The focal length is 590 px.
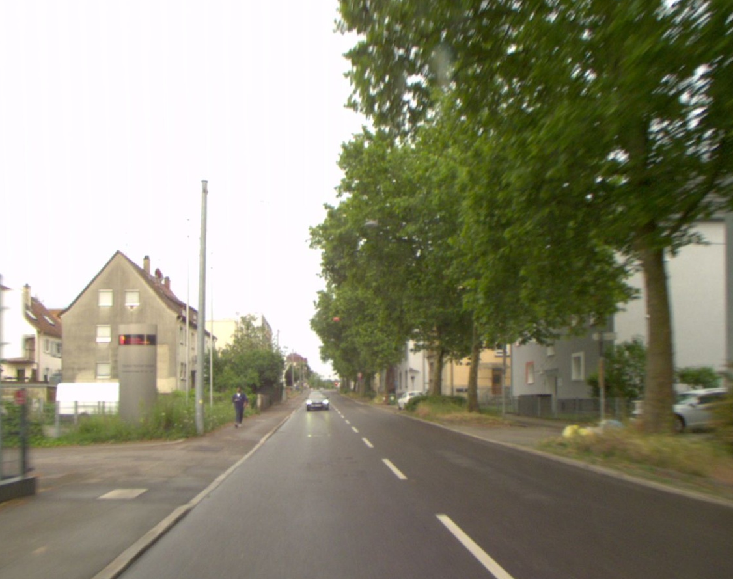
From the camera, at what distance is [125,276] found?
148 feet

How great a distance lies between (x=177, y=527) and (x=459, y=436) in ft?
45.0

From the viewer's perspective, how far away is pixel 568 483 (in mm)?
9996

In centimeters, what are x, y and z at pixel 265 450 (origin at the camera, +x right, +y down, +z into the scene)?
(-299, 461, 1631)

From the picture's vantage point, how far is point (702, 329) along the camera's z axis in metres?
30.8

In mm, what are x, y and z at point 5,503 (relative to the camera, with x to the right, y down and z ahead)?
(-4868, 2824, 7141)

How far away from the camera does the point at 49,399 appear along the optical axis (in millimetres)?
38024

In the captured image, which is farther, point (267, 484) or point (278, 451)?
point (278, 451)

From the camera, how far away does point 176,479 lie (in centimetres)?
1059

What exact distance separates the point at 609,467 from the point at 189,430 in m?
12.9

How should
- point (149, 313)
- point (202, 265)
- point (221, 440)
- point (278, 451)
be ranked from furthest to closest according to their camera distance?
point (149, 313), point (202, 265), point (221, 440), point (278, 451)

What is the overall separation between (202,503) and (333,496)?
208 cm

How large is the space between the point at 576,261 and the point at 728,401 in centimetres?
677

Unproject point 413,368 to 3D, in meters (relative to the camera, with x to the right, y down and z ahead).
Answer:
(5.66, 10.46, 77.12)

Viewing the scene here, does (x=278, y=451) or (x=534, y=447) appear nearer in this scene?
(x=534, y=447)

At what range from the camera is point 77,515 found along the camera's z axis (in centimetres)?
722

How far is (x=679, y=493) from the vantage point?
848 cm

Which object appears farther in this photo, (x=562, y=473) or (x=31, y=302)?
(x=31, y=302)

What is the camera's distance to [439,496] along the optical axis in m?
8.90

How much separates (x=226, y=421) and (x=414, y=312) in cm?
1174

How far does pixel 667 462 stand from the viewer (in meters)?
9.47

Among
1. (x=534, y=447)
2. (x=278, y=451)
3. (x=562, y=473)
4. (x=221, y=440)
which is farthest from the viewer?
(x=221, y=440)

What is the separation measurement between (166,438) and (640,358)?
18.8m
